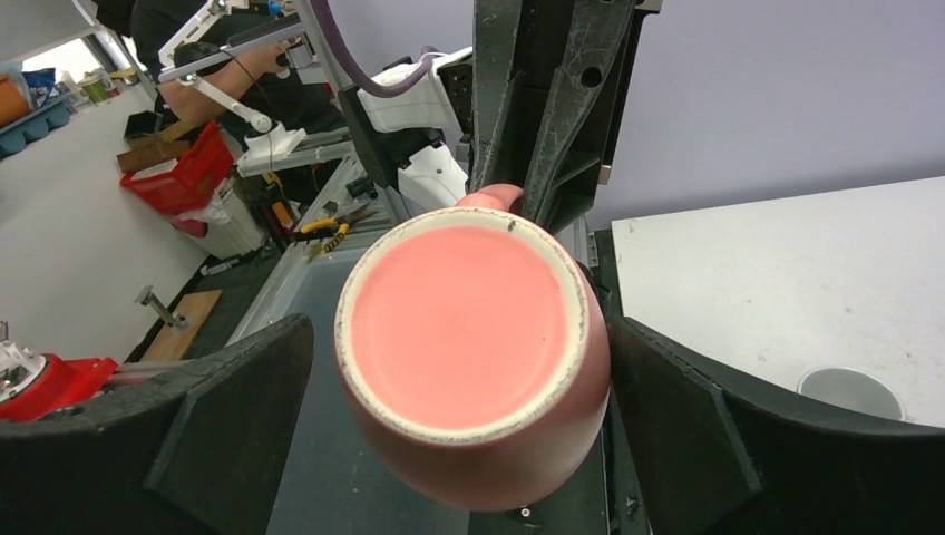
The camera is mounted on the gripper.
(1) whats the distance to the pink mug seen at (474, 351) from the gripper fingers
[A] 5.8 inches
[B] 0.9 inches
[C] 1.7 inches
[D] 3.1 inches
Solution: C
